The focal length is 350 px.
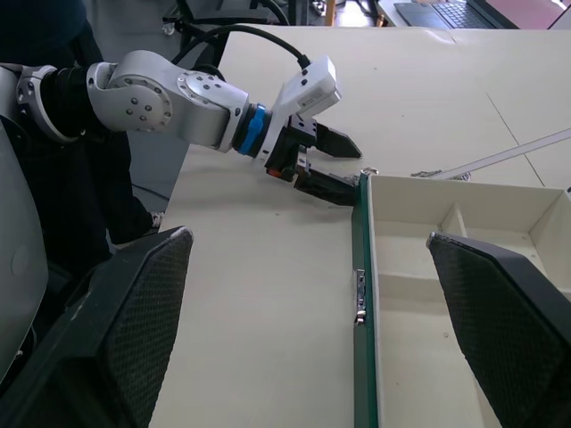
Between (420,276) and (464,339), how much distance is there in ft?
0.594

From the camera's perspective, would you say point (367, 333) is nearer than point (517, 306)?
No

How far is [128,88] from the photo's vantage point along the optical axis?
0.285 meters

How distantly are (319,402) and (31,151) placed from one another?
321 mm

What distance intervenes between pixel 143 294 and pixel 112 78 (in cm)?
27.9

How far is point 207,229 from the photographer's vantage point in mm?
329

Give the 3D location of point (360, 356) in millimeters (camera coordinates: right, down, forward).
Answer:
(49, 93, 225)

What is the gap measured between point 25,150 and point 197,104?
15.6 centimetres

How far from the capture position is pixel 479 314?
7.8cm

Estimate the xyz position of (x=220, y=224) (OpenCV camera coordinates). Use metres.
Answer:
(-0.061, 0.011, 0.333)

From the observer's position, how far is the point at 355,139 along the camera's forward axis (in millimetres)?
415

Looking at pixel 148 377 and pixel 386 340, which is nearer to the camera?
pixel 148 377

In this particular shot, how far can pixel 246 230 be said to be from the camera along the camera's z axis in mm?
329

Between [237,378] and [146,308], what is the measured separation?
0.201 meters

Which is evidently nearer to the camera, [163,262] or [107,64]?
[163,262]

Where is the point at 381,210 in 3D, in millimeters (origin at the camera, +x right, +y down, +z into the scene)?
(88, -2, 318)

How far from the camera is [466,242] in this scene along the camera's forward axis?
0.087 meters

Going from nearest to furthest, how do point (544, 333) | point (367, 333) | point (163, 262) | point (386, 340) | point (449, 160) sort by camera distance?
point (544, 333)
point (163, 262)
point (367, 333)
point (386, 340)
point (449, 160)

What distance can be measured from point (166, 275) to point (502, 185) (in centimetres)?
29.8

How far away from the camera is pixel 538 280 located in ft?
0.223

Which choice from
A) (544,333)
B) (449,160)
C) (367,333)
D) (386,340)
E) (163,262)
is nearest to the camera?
(544,333)

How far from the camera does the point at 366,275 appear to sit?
23.7cm

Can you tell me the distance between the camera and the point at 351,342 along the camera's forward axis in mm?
260
